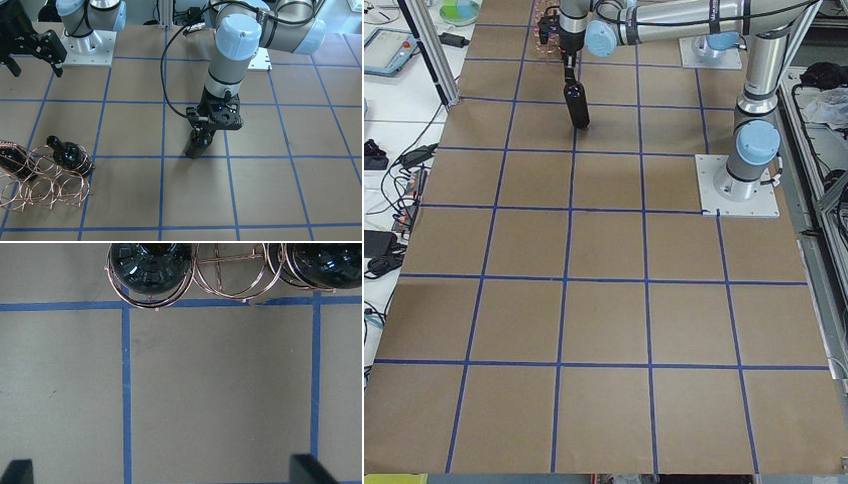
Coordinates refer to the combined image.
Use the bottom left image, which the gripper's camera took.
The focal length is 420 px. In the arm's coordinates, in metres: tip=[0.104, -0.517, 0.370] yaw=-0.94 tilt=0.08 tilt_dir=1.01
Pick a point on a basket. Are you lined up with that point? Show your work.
Basket: at (225, 268)
Going straight down, the gripper lands at: (146, 351)
Error right in the picture ≈ 0.099 m
Error up in the picture ≈ 0.105 m
Picture right, in the arm's axes = (cos(yaw), sin(yaw)) = (cos(-0.94), sin(-0.94)) = (0.590, -0.808)
Picture up, in the arm's axes = (-sin(yaw), cos(yaw)) = (0.808, 0.590)
Move = error right × picture right + error up × picture up = 0.099 × (0.590, -0.808) + 0.105 × (0.808, 0.590) = (0.143, -0.018) m
Target = tip + move = (0.104, -0.517) + (0.143, -0.018) = (0.247, -0.535) m
Distance to move = √(0.143² + (-0.018)²) = 0.144 m
Lined up (within 0.02 m)? 0.144 ≥ 0.02, so no
